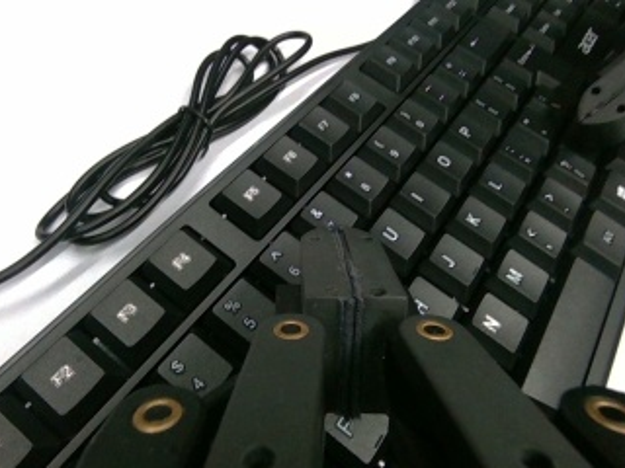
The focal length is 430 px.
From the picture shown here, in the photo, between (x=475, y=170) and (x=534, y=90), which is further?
(x=534, y=90)

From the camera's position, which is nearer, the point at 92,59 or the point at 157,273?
the point at 157,273

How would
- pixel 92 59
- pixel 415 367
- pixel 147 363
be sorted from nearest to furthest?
pixel 415 367 < pixel 147 363 < pixel 92 59

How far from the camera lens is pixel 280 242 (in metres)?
0.121

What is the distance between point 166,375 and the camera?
0.099 meters

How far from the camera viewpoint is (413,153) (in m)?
0.148

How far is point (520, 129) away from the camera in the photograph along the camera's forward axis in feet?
0.540

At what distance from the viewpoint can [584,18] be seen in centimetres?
22.0

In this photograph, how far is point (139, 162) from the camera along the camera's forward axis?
0.485 ft

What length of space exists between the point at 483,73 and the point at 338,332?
15.0 cm

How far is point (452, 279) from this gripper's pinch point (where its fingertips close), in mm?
38

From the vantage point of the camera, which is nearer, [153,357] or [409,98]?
[153,357]

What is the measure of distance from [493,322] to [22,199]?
0.154m

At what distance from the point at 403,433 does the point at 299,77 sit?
15.8 cm

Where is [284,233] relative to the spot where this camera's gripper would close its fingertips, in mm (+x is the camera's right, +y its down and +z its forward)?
(-14, -8, 9)

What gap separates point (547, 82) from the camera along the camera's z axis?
183mm

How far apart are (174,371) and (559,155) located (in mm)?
153

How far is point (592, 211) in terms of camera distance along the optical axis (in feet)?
0.499

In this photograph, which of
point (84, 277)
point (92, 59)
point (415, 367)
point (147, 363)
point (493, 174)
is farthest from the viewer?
point (92, 59)

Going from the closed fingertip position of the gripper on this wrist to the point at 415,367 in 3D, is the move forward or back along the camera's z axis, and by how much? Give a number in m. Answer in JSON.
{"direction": "back", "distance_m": 0.051}

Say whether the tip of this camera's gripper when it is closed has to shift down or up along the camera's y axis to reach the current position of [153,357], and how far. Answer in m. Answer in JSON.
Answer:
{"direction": "down", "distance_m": 0.023}

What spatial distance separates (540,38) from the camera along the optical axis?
0.199 m

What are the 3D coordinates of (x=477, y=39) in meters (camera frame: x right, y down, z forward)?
(0.072, -0.086, 0.188)

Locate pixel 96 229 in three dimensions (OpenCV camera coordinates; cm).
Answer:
(-6.7, -0.2, 12.9)

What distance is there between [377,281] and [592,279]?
0.309ft

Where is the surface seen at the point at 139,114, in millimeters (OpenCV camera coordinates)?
(-68, -48, 165)

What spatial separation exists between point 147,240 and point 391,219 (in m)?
0.072
